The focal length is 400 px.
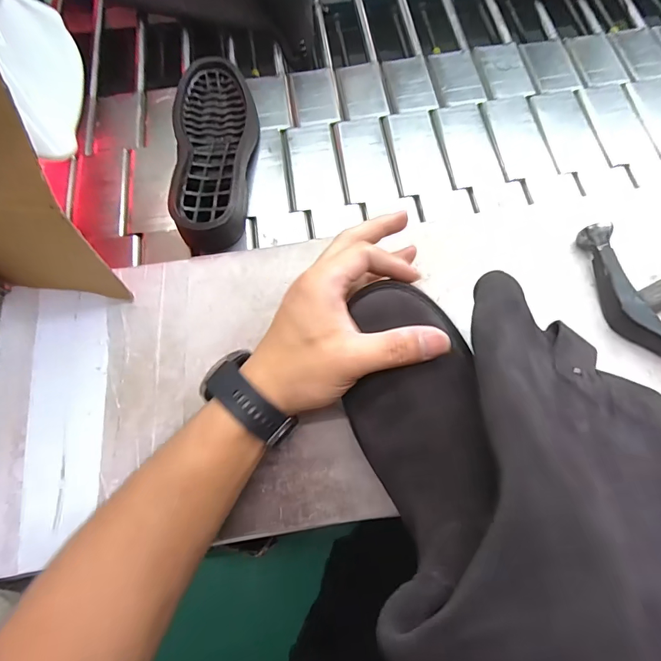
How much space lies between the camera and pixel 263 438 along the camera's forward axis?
0.263m

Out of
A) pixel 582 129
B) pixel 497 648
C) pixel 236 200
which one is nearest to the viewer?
pixel 497 648

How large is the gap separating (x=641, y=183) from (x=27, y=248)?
63.2 cm

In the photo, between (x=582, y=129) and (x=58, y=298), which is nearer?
(x=58, y=298)

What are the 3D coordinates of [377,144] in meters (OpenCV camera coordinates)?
(0.059, -0.230, 0.496)

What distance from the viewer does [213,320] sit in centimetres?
35.8

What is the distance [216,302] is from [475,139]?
379 mm

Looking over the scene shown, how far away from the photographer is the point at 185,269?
14.85 inches

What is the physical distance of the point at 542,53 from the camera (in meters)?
0.545

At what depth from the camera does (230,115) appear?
1.646ft

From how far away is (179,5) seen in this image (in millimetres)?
587

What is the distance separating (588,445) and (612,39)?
0.624 m

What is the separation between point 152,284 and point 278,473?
0.207 meters

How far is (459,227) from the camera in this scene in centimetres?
44.8

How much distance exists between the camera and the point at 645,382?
13.27 inches

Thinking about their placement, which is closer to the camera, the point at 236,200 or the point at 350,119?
the point at 236,200

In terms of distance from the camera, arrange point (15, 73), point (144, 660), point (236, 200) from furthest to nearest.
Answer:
point (236, 200) → point (15, 73) → point (144, 660)

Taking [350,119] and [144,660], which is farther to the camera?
[350,119]

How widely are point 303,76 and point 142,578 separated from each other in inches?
22.88

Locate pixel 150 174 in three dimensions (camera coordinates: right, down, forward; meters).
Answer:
(-0.221, -0.191, 0.493)

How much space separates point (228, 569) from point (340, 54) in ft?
4.074

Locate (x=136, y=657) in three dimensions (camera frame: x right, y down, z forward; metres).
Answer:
(-0.111, 0.188, 0.231)

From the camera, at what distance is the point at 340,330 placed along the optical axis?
251 millimetres
